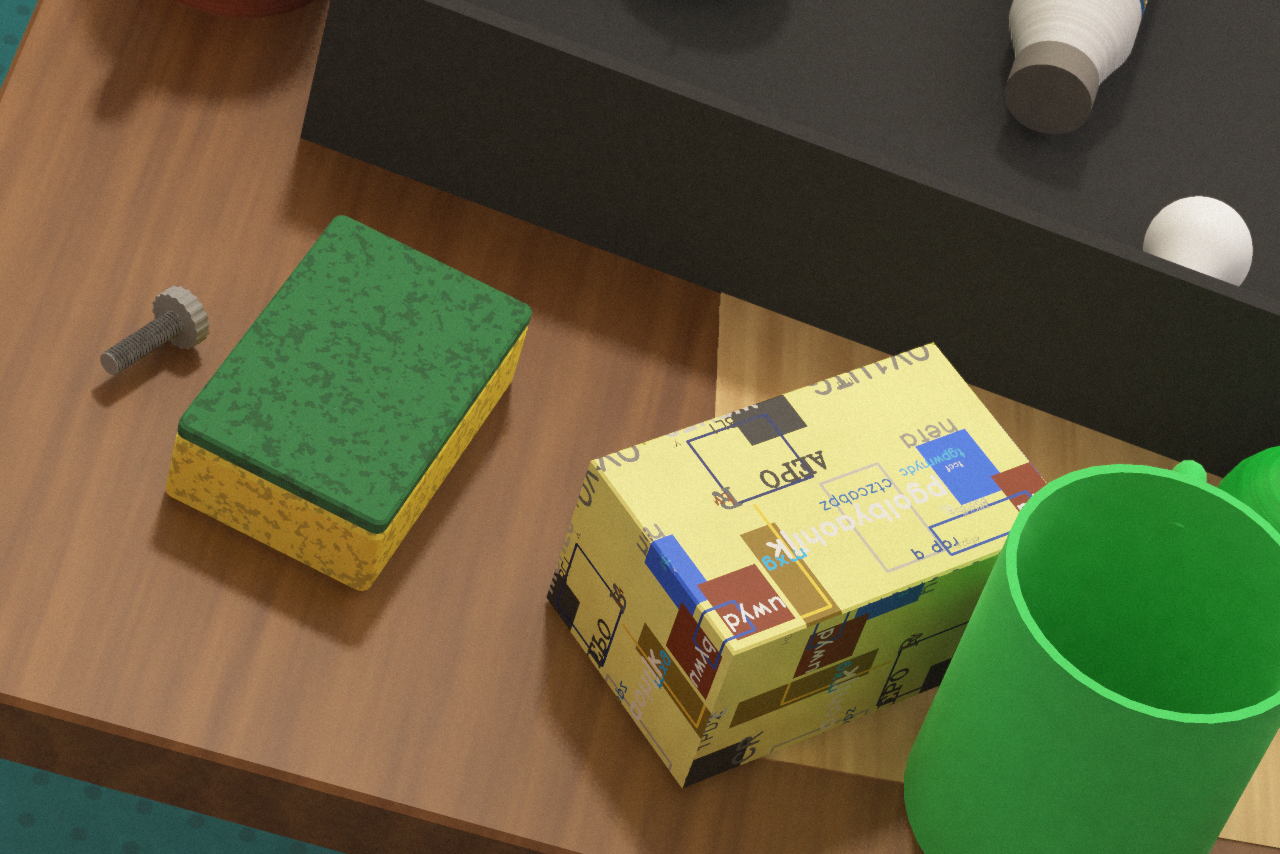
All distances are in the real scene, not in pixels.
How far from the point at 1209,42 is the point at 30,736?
525 mm

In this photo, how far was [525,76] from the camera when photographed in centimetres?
125.3

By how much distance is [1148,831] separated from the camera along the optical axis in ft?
3.65

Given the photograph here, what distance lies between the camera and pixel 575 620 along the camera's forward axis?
118.1 centimetres

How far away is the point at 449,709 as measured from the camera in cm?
115.9

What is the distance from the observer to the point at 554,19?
135.8cm

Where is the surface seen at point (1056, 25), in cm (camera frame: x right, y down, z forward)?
(14.1, -13.6, 135.7)

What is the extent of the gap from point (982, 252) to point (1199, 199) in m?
0.11

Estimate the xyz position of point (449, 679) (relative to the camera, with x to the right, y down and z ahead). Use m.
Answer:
(-0.055, 0.073, 1.166)

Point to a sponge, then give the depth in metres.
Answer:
[347, 402], 1.183 metres

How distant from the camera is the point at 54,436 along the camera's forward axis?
1.19 metres

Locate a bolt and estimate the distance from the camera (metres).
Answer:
(166, 326), 1.214 metres

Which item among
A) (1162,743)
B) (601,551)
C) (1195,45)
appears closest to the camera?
(1162,743)

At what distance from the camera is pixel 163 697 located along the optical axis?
1.14m

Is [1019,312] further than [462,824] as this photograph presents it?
Yes

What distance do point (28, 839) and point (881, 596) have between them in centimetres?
92.1

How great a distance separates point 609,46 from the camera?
1355 mm

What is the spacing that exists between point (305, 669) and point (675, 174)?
0.21m

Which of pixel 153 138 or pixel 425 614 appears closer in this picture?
pixel 425 614
